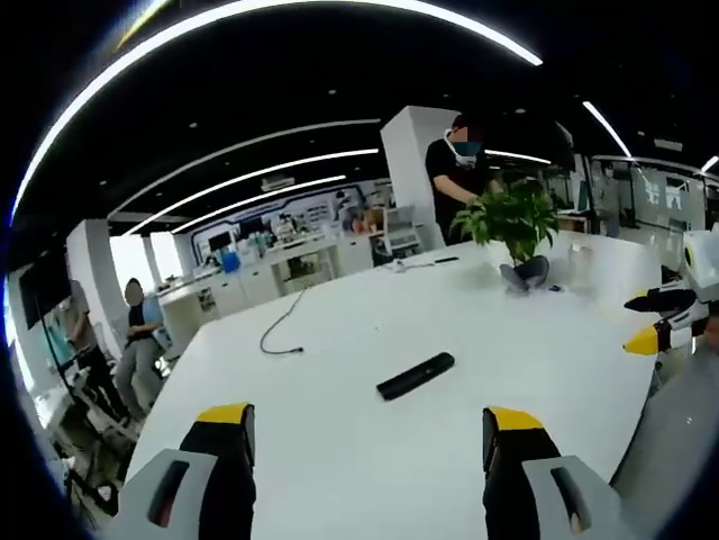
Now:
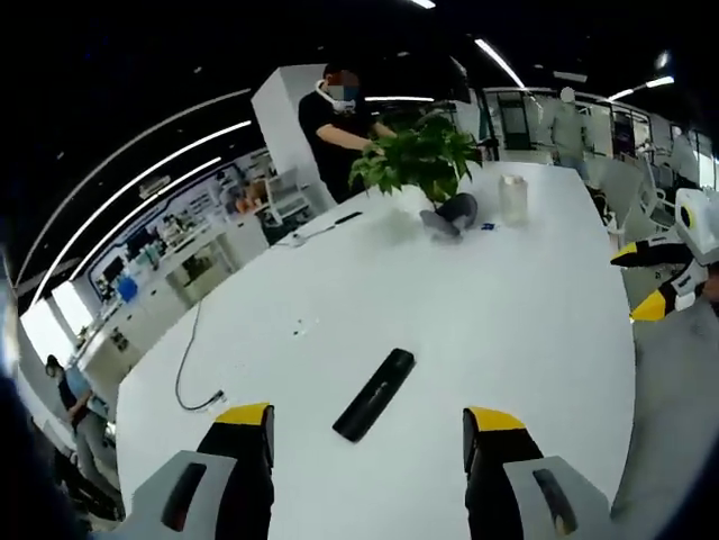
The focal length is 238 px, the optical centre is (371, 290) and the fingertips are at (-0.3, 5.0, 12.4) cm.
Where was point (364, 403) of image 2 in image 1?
[407, 378]
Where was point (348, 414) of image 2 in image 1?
[392, 382]
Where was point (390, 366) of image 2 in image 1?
[435, 361]
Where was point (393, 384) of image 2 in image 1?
[434, 372]
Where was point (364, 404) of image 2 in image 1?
[407, 379]
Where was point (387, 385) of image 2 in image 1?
[429, 372]
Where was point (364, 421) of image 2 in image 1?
[402, 389]
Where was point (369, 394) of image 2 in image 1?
[412, 373]
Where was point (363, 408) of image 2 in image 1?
[405, 381]
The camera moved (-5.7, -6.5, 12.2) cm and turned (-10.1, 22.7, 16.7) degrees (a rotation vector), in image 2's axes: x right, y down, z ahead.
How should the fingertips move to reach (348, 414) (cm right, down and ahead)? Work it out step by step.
Match in image 1: (392, 382)
Lens distortion: too large to triangulate
Estimated depth ~ 27.8 cm
Right of the camera ~ -3.0 cm
Down from the camera ~ 16.1 cm
From the fingertips = (right, down, depth) - fingertips = (-3.0, 16.1, 27.8) - (-0.3, 5.0, 12.4) = (-2.7, 11.1, 15.4) cm
Is that point where the fingertips would close? no
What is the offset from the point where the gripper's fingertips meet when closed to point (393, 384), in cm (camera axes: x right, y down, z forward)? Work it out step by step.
Match in image 1: (434, 372)
Lens distortion: small
Without the rotation = (434, 372) rotated by (10.1, -22.7, -16.7) degrees = (352, 319)
Parallax in y = 319 - 384 = -65 px
Pixels from centre = 319 - 290 = 29 px
Depth = (focal length * move down - pixels from centre * move ahead) / parallax = (238 * (-6.5) - 29 * 12.2) / (-65) = (-1547 - 353.8) / (-65) = -1900.8 / (-65) = 29.2 cm
Right of the camera ~ 2.8 cm
Down from the camera ~ 12.2 cm
From the fingertips = (right, down, depth) - fingertips = (2.8, 12.2, 29.2) - (-0.3, 5.0, 12.4) = (3.1, 7.2, 16.8) cm
Is that point where the fingertips would close? no
